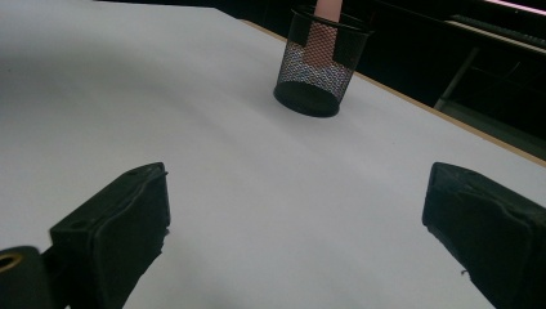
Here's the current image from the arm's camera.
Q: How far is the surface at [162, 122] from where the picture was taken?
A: Roughly 23.9 cm from the viewpoint.
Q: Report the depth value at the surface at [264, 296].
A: That's 14.0 cm.
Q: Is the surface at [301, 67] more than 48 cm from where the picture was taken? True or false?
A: False.
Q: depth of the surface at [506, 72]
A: That's 135.6 cm.
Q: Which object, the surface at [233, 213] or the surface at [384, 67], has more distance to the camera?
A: Farther: the surface at [384, 67]
